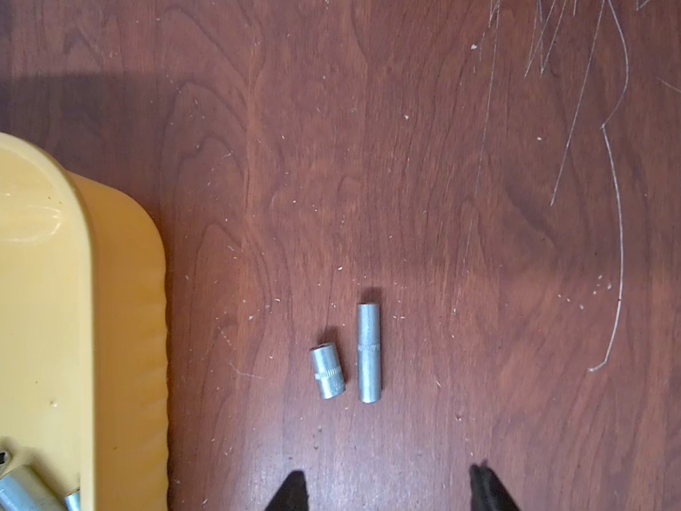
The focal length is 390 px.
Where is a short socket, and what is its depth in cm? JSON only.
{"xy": [326, 360], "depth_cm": 19.2}
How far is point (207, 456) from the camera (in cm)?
21.0
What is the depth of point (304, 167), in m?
0.20
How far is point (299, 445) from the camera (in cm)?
20.6
